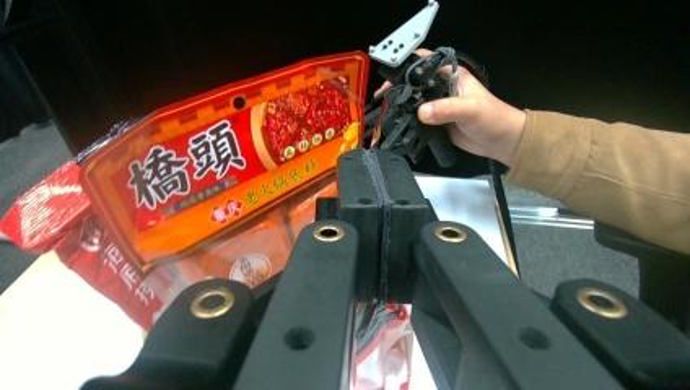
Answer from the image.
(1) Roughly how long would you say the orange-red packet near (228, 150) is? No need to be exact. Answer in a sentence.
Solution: That's around 19 centimeters.
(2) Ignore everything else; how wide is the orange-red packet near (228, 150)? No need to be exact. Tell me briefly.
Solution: About 9 centimeters across.
